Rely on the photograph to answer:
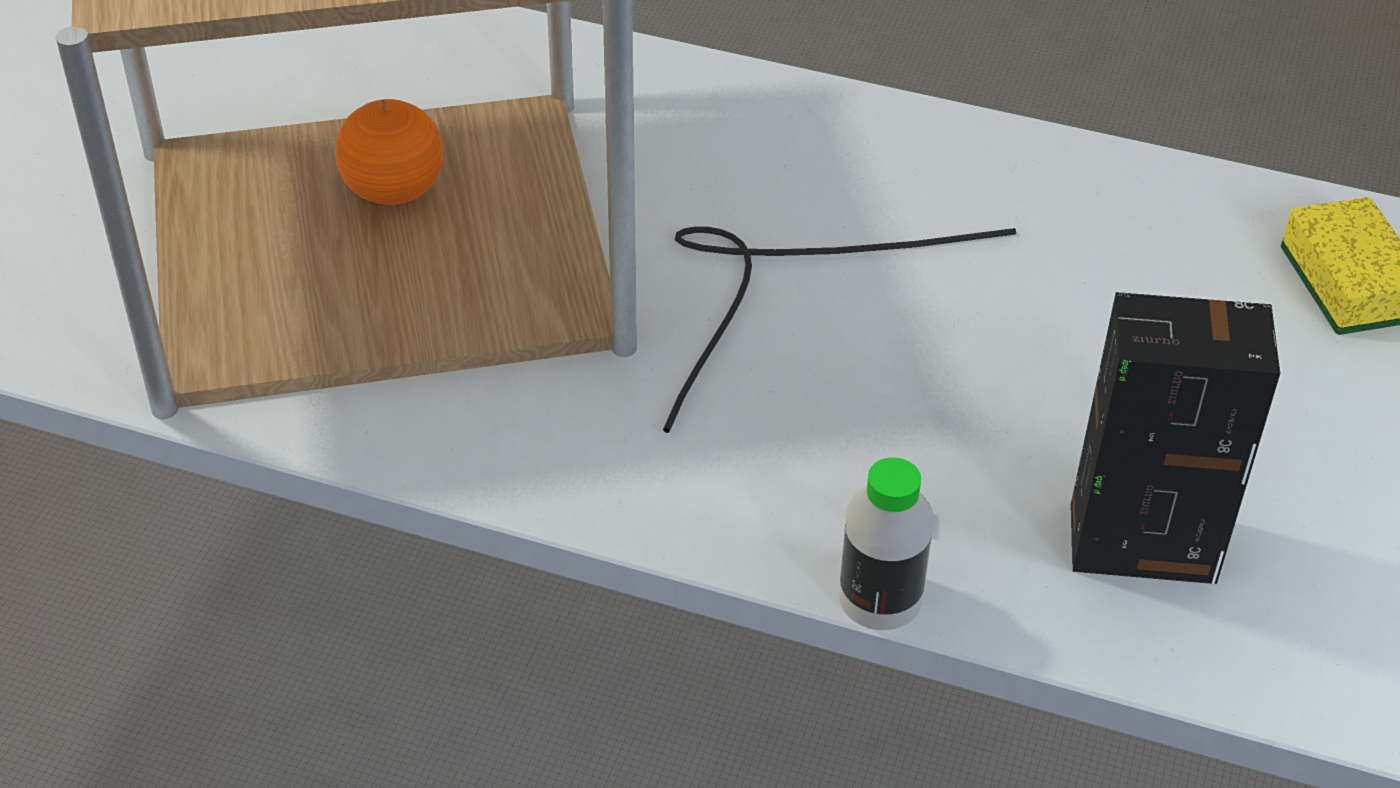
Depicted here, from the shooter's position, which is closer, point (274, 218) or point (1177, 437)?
point (1177, 437)

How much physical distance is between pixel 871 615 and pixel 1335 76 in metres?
1.96

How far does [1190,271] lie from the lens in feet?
4.76

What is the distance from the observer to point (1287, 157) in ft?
9.16

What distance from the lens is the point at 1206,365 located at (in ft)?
3.70

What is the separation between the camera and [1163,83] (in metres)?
2.90

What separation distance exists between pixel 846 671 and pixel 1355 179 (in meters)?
1.08

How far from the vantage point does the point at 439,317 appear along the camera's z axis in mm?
1393

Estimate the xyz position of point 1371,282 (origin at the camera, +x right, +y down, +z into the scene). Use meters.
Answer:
(0.450, -0.075, 1.393)

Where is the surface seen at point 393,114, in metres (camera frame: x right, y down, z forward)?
(-0.211, -0.193, 1.433)

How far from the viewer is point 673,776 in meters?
2.10

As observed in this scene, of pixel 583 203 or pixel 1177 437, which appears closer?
pixel 1177 437

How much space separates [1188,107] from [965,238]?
1506 mm

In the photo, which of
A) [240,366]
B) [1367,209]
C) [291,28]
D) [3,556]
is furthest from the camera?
[3,556]

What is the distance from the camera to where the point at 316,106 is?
1569 millimetres

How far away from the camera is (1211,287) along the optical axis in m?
1.44

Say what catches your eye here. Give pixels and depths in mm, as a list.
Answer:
- box (1172, 436): 1169 mm

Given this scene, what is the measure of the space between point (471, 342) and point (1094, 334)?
16.52 inches
